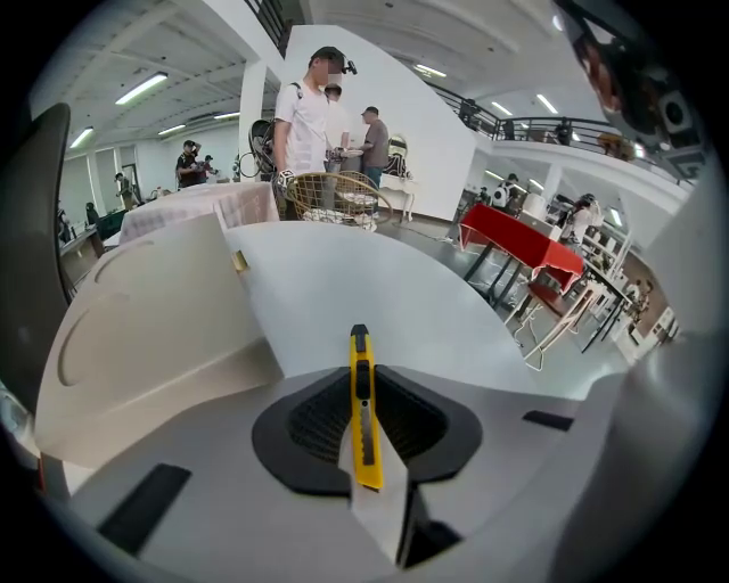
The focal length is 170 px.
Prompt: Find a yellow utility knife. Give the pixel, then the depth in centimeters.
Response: (361, 410), 9cm

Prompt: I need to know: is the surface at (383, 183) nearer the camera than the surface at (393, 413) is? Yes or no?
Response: no

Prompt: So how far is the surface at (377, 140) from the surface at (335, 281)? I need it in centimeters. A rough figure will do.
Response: about 253cm

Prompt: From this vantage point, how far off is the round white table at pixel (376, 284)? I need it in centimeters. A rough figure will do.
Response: about 19cm

